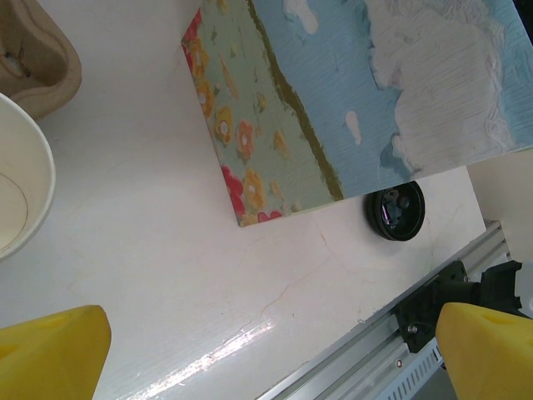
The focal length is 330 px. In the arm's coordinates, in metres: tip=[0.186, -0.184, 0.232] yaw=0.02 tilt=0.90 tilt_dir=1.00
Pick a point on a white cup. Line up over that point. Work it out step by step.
White cup: at (27, 162)
Spot straight below the gripper: (121, 301)
Offset right in the image ~ -0.073 m
Offset up in the image ~ 0.078 m
Image right, in the arm's axes = (cos(yaw), sin(yaw)) = (cos(0.02), sin(0.02)) = (1.000, 0.020)
Image up, in the arm's axes = (-sin(yaw), cos(yaw)) = (-0.020, 1.000)
Move = offset right * image right + offset up * image up = -0.073 * (1.000, 0.020) + 0.078 * (-0.020, 1.000) = (-0.075, 0.077) m
New position = tip + move = (0.186, -0.184) + (-0.075, 0.077) = (0.111, -0.107) m
Distance to move = sqrt((-0.075)**2 + 0.077**2) = 0.107 m
Lined up before moving (within 0.02 m)? 0.107 >= 0.02, so no
